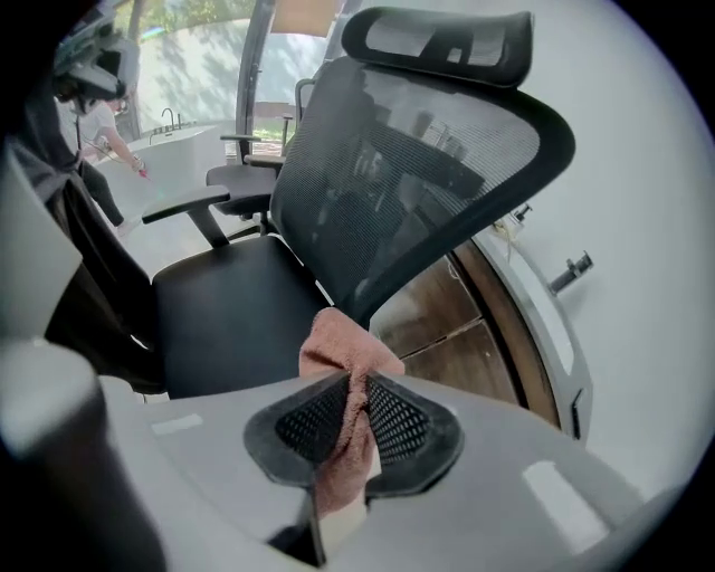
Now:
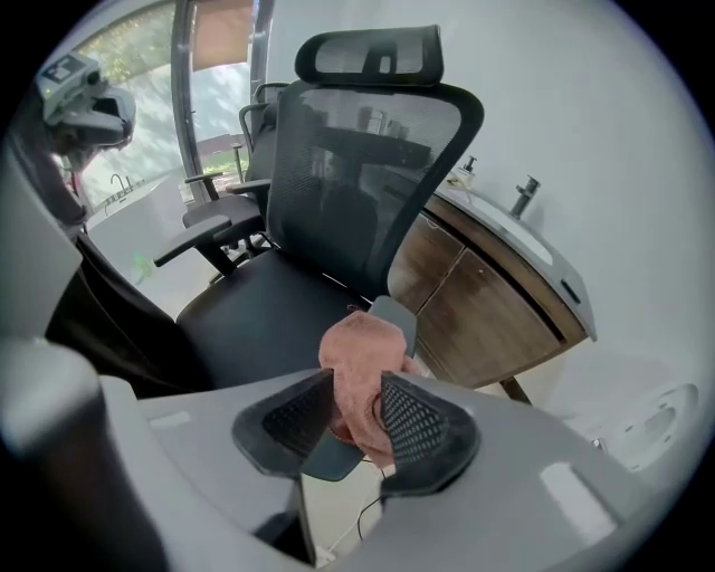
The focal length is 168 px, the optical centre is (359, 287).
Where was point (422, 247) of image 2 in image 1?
[433, 293]
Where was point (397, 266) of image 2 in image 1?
[396, 301]
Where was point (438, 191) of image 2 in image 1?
[477, 236]
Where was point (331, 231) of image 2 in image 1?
[323, 242]
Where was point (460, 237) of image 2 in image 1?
[480, 302]
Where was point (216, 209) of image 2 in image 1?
[242, 174]
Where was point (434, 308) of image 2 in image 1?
[419, 364]
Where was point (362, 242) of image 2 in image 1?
[351, 271]
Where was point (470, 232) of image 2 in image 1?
[495, 304]
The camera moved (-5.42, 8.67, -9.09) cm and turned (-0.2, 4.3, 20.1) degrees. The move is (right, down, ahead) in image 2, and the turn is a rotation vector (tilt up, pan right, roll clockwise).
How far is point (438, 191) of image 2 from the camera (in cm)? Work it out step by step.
Same point in image 1: (477, 236)
Lens distortion: too large to triangulate
Estimated depth: about 42.7 cm
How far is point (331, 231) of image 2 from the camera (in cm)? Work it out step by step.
Same point in image 1: (323, 242)
Lens distortion: small
Without the rotation = (323, 242) rotated by (0.2, -4.3, -20.1) degrees = (296, 258)
Shift in x = 296 - 331 = -35 px
Pixels from centre = 296 - 359 = -63 px
Depth = (focal length * move right - pixels from centre * move ahead) / shift = (168 * (-5.42) - (-63) * (-9.09)) / (-35) = (-910.56 - 572.67) / (-35) = -1483.23 / (-35) = 42.4 cm
